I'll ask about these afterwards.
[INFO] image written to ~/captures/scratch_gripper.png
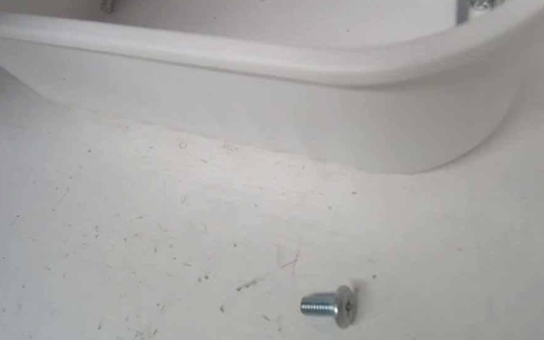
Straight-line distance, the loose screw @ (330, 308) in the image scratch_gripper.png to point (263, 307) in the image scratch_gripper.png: 0.9 in.
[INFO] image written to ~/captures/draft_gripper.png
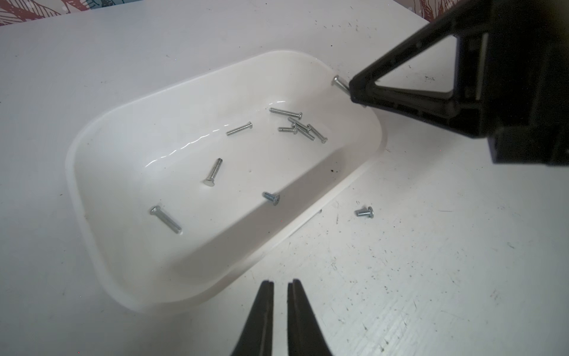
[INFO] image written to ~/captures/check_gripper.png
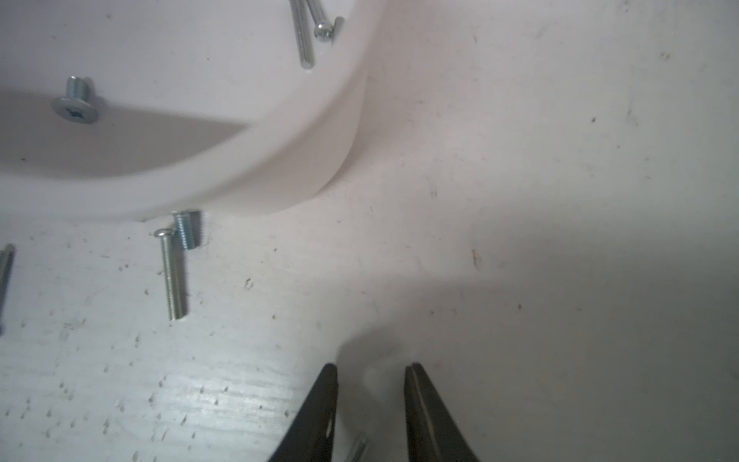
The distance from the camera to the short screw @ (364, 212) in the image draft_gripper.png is 8.6 in.
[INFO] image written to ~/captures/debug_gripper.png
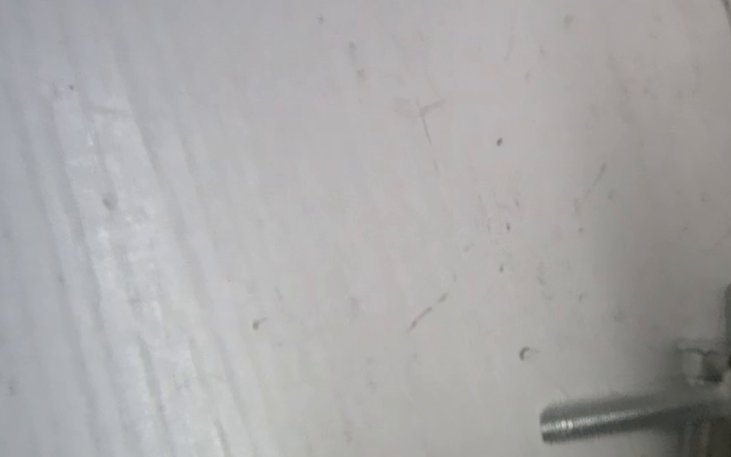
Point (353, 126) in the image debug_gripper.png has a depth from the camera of 4.1 in.
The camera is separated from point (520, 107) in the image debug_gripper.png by 4.0 in.
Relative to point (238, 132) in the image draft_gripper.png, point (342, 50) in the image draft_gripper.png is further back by 4.9 in.
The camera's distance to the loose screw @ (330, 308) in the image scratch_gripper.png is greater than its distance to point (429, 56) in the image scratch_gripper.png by 1.7 in.
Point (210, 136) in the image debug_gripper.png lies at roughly 4.1 in from the camera.
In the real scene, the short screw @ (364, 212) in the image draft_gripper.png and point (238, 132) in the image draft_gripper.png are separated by 6.7 in, point to point.
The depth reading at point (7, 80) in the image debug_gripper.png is 4.3 in.
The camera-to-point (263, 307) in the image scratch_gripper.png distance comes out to 5.4 in.
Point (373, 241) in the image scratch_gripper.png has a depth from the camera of 5.4 in.
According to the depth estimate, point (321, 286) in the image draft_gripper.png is 7.1 in from the camera.
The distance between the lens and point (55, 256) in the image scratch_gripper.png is 6.9 in.
